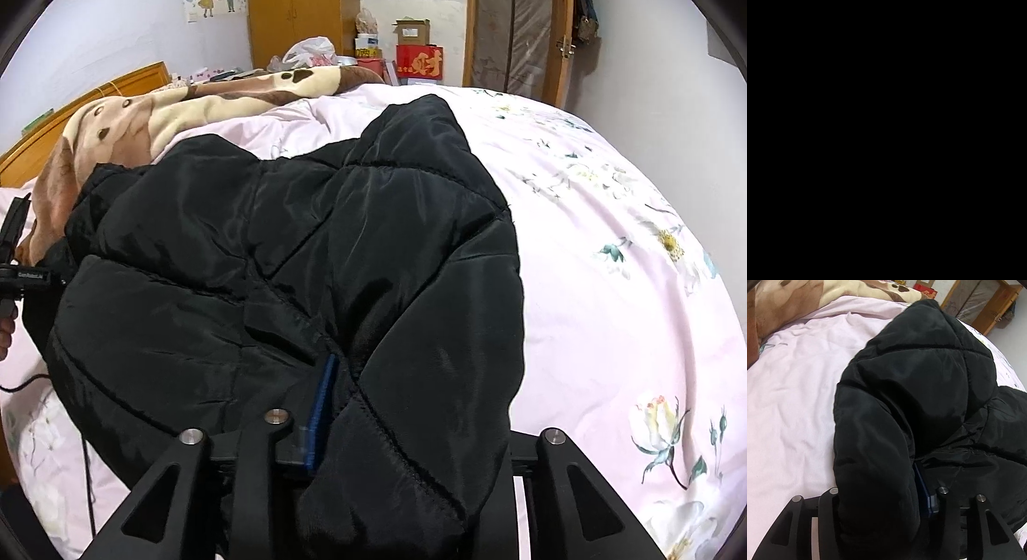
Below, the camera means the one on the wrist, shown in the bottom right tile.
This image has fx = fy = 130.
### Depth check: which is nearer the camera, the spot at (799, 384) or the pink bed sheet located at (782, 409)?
the pink bed sheet located at (782, 409)

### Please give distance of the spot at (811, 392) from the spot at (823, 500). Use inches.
8.6 inches

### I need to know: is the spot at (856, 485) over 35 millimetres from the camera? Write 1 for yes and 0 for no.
1

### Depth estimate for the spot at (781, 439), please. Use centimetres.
16.8 centimetres

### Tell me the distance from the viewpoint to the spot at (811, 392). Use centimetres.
22.1 centimetres

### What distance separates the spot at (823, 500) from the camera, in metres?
0.060 metres

